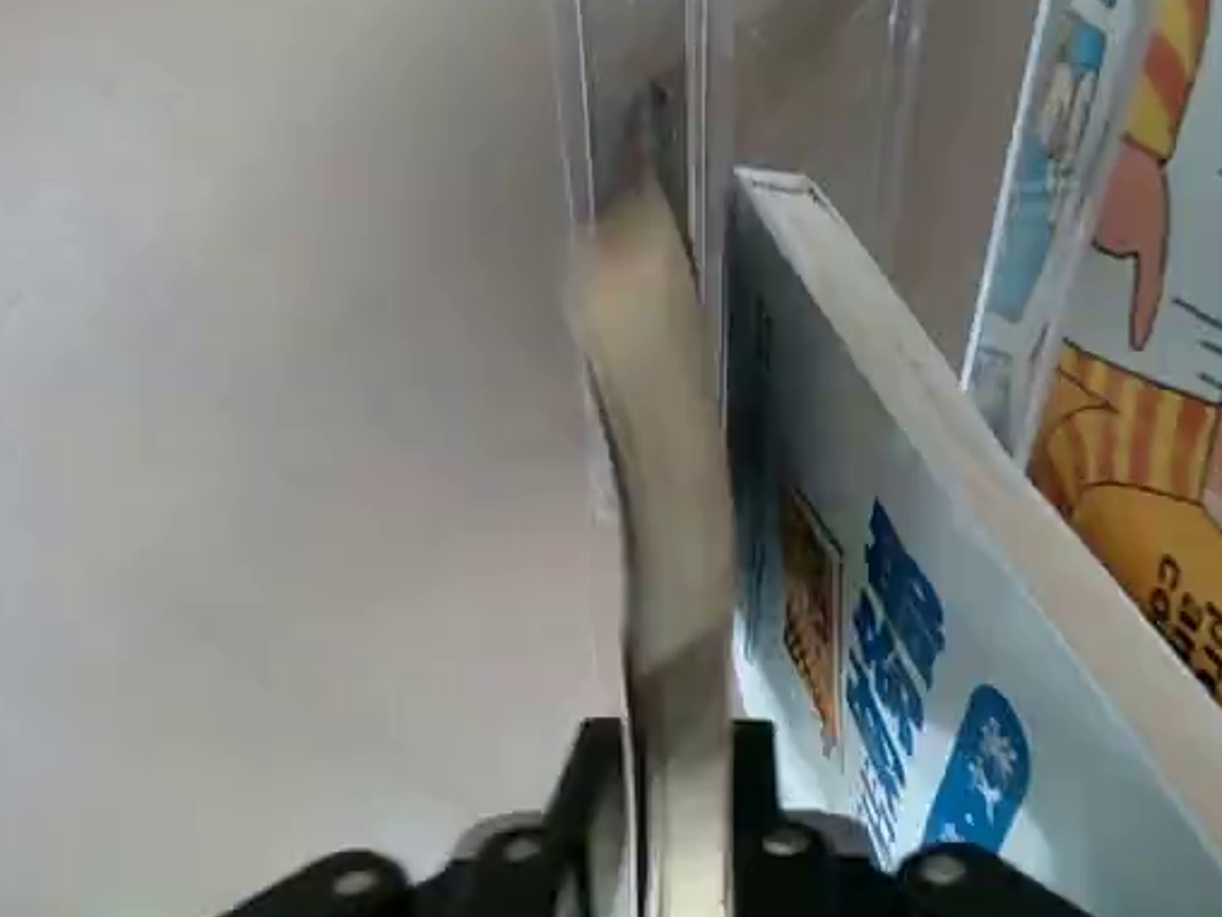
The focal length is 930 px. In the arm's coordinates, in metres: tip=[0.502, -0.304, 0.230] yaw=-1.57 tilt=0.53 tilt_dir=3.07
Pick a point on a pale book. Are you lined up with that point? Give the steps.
Pale book: at (927, 646)
Where the gripper would land: (685, 758)
Error right in the picture ≈ 0.040 m
Error up in the picture ≈ 0.015 m
Picture right, in the arm's axes = (cos(yaw), sin(yaw)) = (cos(-1.57), sin(-1.57)) = (0.001, -1.000)
Picture up, in the arm's axes = (-sin(yaw), cos(yaw)) = (1.000, 0.001)
Move = error right * picture right + error up * picture up = 0.040 * (0.001, -1.000) + 0.015 * (1.000, 0.001) = (0.015, -0.040) m
Goal = tip + move = (0.502, -0.304) + (0.015, -0.040) = (0.517, -0.344) m
Length of the move = sqrt(0.015^2 + (-0.040)^2) = 0.043 m
Lined up (within 0.02 m)? 0.043 >= 0.02, so no
